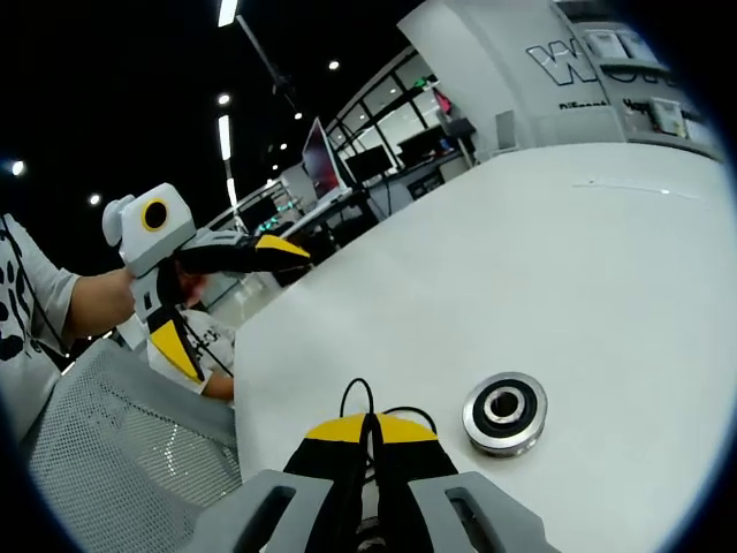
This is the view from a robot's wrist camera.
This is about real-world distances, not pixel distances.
- the spot at (570, 347) → the spot at (325, 333) length: 23.7 cm
- less depth (the spot at (522, 110) vs the spot at (325, 333)): the spot at (325, 333)
- the spot at (515, 271) depth beyond the spot at (559, 403): 10.7 cm
- the spot at (249, 448)/the spot at (364, 106) closer to camera: the spot at (249, 448)
- true distance the spot at (515, 271) to the spot at (364, 106): 428.0 cm
- the spot at (570, 347) distance from viewpoint: 10.8 cm
- distance between the spot at (249, 448) and the spot at (559, 403): 23.0 cm
